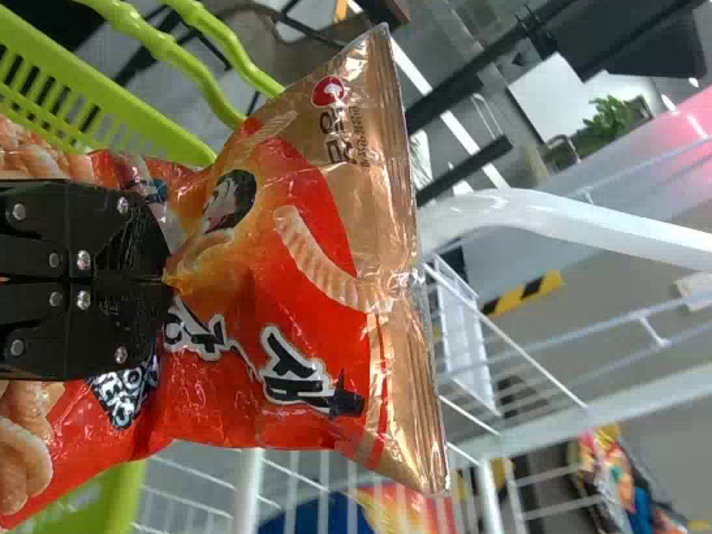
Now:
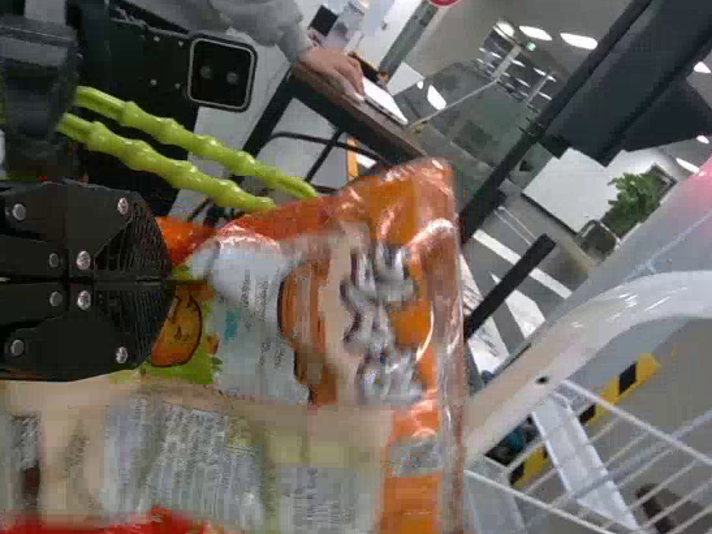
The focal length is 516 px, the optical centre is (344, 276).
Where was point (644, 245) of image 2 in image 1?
[593, 172]
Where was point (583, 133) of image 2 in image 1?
[576, 41]
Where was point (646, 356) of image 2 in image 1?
[554, 273]
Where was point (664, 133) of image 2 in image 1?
[650, 64]
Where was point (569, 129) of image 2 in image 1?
[563, 33]
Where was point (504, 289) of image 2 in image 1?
[453, 176]
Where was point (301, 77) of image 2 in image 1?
out of view
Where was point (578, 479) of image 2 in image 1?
[459, 361]
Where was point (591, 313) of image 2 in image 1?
[454, 210]
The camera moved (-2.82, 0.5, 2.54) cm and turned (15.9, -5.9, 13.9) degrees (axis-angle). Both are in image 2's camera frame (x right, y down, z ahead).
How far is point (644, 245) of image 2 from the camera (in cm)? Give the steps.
Match in image 1: (593, 172)
Lens distortion: small
Without the rotation = (593, 172) rotated by (-15.9, 5.9, -13.9) degrees = (636, 249)
Parallax in x = 636 − 644 = -8 px, too small to triangulate
Depth ≈ 197.6 cm
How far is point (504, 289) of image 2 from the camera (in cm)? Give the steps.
Match in image 1: (453, 176)
Lens distortion: small
Without the rotation = (453, 176) rotated by (-15.9, 5.9, -13.9) degrees = (496, 289)
Parallax in x = 496 − 504 = -8 px, too small to triangulate
Depth ≈ 187.0 cm
